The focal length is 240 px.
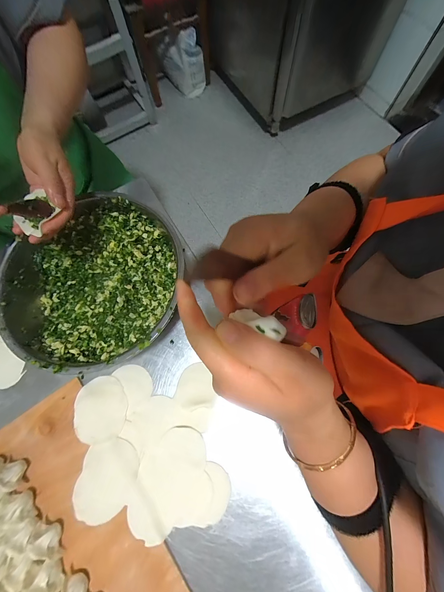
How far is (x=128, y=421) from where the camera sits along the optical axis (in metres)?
0.371

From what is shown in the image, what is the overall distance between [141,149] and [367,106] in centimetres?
132.0

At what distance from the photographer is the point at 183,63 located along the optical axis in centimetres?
127.8

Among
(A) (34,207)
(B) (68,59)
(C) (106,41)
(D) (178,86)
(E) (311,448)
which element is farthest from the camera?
(D) (178,86)

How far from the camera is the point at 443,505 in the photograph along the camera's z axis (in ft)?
0.440

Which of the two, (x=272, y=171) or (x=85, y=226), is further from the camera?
(x=272, y=171)

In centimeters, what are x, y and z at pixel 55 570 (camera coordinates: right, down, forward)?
(-21.7, 35.7, 31.2)

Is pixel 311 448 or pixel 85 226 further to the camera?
pixel 85 226

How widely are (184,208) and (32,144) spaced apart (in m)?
1.002

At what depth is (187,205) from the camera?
126.6cm

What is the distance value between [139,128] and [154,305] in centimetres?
142.6

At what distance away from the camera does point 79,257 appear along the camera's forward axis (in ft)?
1.395

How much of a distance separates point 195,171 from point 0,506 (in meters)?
1.422

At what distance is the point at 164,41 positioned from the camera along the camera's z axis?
1.189 metres

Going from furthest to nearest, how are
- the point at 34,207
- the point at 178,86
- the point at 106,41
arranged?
the point at 178,86
the point at 106,41
the point at 34,207

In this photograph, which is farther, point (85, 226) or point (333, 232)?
point (85, 226)

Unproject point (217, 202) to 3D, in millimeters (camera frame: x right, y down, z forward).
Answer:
(-25, -496, 1262)

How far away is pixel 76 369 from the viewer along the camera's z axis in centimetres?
31.8

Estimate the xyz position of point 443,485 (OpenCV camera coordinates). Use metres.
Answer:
(0.130, 0.111, 0.140)

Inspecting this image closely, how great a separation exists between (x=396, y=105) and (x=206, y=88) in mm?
1037

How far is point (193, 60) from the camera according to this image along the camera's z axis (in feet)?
4.114

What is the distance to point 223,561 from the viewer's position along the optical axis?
32.3 cm

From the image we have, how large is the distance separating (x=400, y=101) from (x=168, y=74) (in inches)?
48.72
